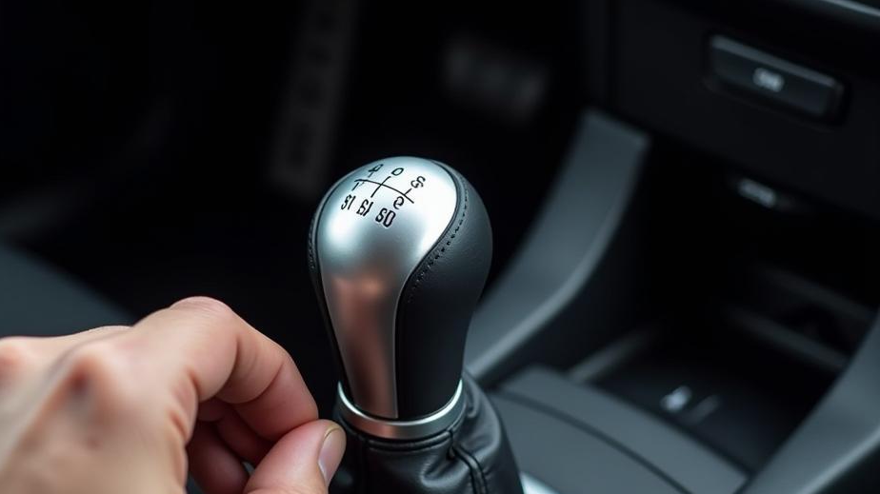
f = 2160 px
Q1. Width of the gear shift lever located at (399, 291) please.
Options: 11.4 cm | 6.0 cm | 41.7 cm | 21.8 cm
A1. 6.0 cm

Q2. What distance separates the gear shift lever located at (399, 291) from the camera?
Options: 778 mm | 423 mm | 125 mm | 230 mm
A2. 778 mm

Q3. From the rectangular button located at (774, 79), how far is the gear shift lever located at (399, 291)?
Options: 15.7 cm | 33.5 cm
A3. 33.5 cm

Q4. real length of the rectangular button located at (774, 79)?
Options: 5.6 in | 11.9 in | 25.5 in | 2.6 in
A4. 2.6 in

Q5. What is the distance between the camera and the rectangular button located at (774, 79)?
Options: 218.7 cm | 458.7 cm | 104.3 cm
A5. 104.3 cm

